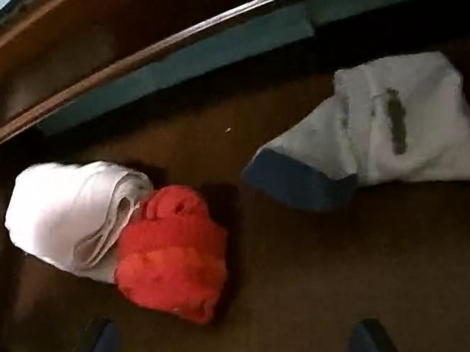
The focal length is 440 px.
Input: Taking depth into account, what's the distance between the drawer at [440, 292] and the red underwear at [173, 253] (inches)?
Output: 5.1 in
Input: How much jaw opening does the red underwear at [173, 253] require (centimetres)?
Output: 5.8 cm
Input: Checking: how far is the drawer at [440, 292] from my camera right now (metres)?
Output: 0.183 m
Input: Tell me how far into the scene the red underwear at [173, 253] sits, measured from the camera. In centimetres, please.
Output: 20.8 cm
